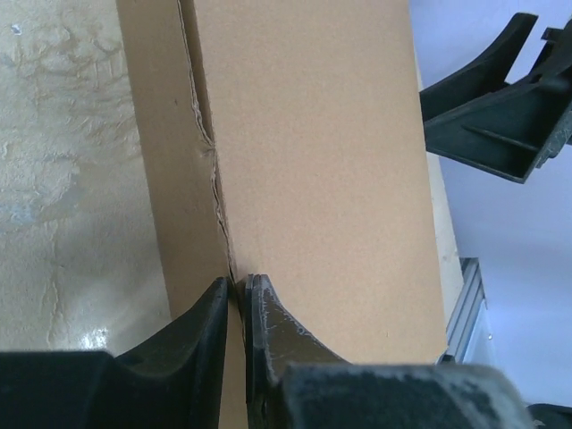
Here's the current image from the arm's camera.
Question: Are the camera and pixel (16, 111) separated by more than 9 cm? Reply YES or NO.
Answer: YES

